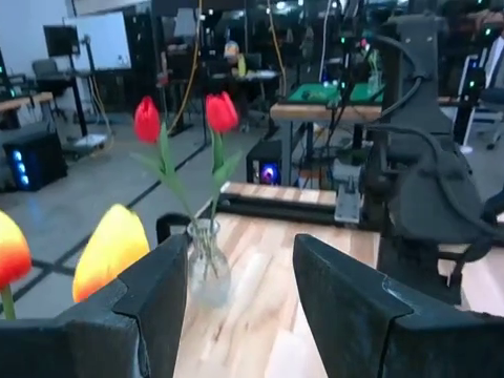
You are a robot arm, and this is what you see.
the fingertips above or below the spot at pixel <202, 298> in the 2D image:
Above.
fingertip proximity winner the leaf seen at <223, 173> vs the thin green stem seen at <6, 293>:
The thin green stem.
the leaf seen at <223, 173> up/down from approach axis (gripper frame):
0.073 m down.
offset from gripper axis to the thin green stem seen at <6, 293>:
0.105 m left, 0.043 m down.
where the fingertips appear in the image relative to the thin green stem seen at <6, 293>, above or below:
Above.
